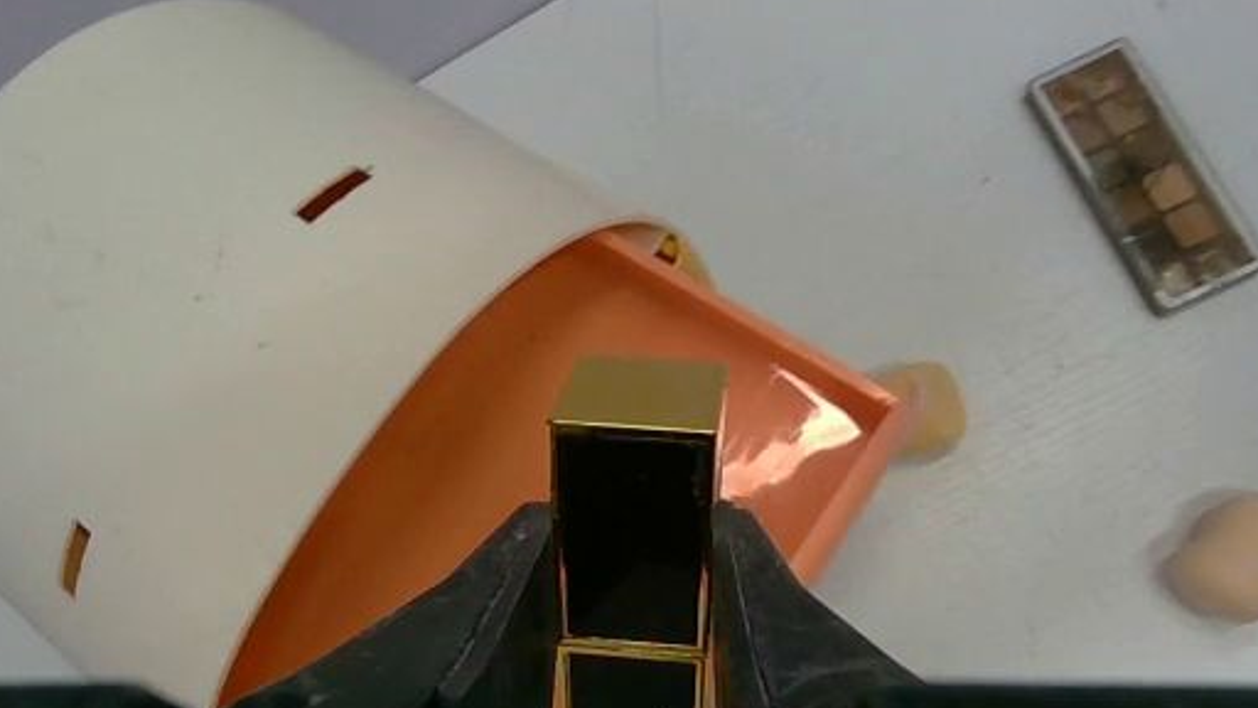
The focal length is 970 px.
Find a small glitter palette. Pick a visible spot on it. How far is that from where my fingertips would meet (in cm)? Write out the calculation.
Where the fingertips would meet: pixel (637, 528), depth: about 14.9 cm
Small glitter palette: pixel (1163, 207), depth: about 44.2 cm
Forward = object depth - fingertip depth = 44.2 - 14.9 = 29.3 cm
Right of the fingertips: about 23.2 cm
Down from the fingertips: about -11.5 cm
Total distance = sqrt(forward^2 + right^2 + down^2) = sqrt(29.3^2 + 23.2^2 + (-11.5)^2) = 39.1 cm
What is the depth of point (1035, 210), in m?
0.46
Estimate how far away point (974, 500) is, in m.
0.44
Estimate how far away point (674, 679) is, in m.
0.15
